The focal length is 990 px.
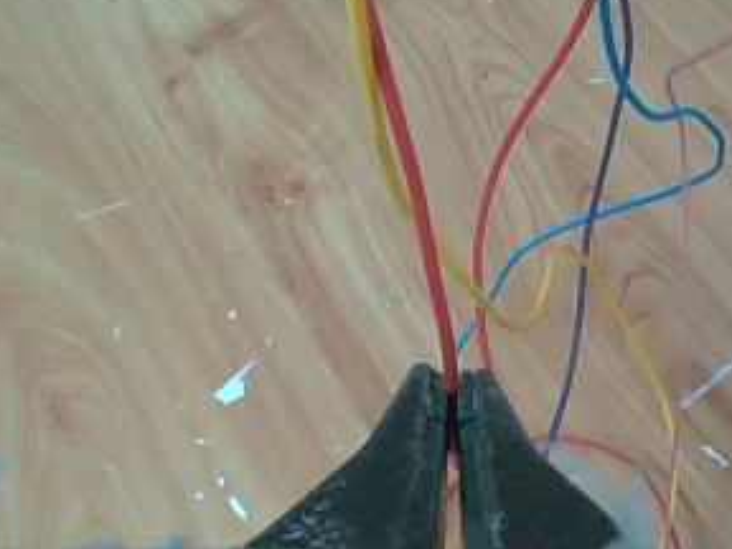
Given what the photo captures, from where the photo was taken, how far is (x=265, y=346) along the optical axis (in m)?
0.346

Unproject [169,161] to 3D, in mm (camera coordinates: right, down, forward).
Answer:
(-76, -44, 394)

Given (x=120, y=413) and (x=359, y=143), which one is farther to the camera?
(x=359, y=143)

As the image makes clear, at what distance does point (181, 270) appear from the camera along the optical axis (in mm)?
366

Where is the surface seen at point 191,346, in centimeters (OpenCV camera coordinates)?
(-5.9, 2.5, 34.8)

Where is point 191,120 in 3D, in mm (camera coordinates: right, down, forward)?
(-69, -62, 405)

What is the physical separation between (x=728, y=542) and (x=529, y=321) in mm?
97

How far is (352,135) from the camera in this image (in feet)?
1.292

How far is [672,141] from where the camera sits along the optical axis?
1.244 ft

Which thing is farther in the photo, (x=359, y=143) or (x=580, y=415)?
(x=359, y=143)

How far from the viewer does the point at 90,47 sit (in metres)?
0.432

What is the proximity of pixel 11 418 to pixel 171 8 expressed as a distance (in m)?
0.195

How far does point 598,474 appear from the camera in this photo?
31.1 cm

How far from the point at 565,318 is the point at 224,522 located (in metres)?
0.132

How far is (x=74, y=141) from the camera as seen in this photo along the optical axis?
40.3 centimetres

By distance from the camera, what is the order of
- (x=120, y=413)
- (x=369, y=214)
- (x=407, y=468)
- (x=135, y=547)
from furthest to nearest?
(x=369, y=214), (x=120, y=413), (x=135, y=547), (x=407, y=468)

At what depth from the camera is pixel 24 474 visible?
12.93 inches

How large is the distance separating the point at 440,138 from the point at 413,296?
0.073m

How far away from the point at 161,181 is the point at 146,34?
82 mm

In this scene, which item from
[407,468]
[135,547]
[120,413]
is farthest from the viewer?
[120,413]

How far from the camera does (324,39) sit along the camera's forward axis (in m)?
0.423

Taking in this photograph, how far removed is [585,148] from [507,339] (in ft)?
0.297

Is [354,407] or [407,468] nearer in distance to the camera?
[407,468]
